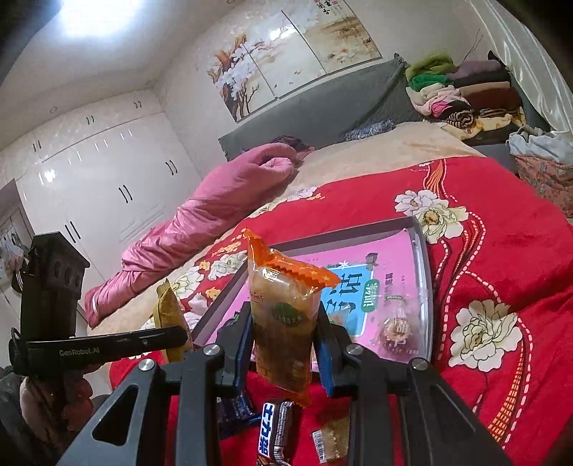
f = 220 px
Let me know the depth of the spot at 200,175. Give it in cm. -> 290.0 cm, roughly.
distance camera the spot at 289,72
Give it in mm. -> Around 1734 mm.
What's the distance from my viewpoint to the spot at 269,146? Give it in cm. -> 128.2 cm or so.
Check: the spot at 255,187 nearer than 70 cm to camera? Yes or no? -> no
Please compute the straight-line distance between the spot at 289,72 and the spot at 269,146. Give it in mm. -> Somewhere around 1287 mm.
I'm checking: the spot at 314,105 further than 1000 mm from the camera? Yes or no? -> yes
